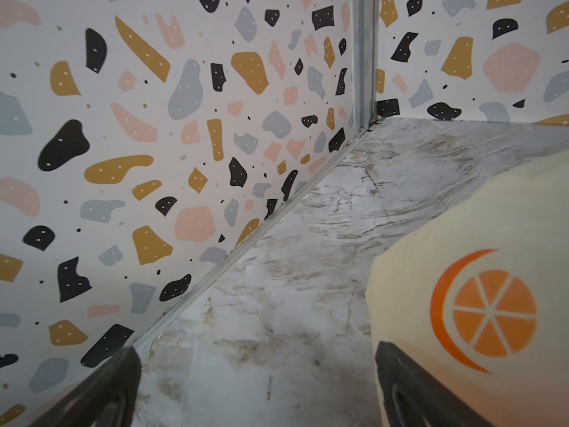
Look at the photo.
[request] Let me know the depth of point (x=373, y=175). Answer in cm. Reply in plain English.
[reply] In this image, the depth of point (x=373, y=175) is roughly 36.1 cm.
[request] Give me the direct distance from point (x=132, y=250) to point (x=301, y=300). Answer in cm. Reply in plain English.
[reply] In the real scene, point (x=132, y=250) and point (x=301, y=300) are separated by 20.3 cm, point to point.
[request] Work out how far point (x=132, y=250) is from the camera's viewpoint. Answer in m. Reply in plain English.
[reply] Point (x=132, y=250) has a depth from the camera of 0.265 m.
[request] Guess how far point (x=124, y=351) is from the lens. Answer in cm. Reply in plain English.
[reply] The camera sees point (x=124, y=351) at a depth of 8.2 cm.
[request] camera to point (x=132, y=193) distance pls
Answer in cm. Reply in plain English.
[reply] Point (x=132, y=193) is at a depth of 25.1 cm.
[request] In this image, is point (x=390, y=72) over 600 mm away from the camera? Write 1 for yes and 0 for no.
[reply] 0
